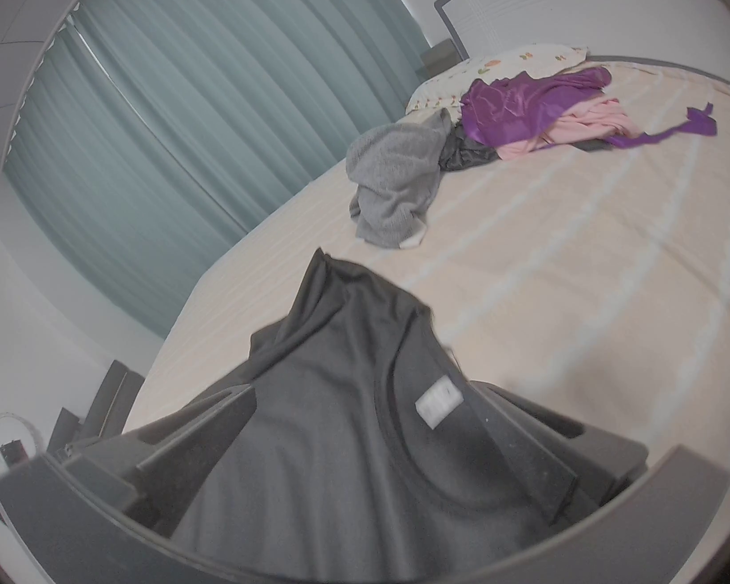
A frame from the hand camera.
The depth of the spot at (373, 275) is 9.7 inches.
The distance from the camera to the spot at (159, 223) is 48.8 inches.
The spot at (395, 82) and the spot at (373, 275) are 60.7 inches apart.
